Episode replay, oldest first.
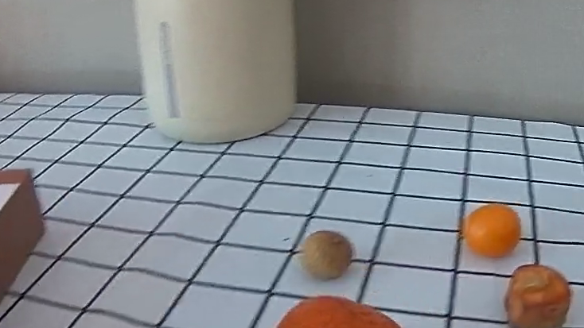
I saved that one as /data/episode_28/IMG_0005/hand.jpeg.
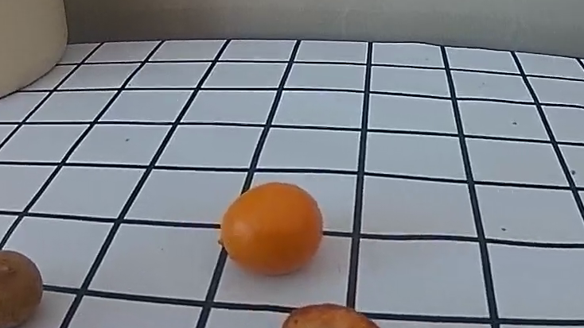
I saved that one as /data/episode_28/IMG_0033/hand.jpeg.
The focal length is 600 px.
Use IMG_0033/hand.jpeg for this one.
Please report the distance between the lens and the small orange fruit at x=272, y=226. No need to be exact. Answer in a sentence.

The depth is 0.19 m.

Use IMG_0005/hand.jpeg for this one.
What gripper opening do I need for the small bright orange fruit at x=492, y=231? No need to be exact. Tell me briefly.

Best guess: 0.03 m.

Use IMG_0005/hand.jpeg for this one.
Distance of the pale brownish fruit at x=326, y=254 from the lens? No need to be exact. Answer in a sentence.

It's about 0.31 m away.

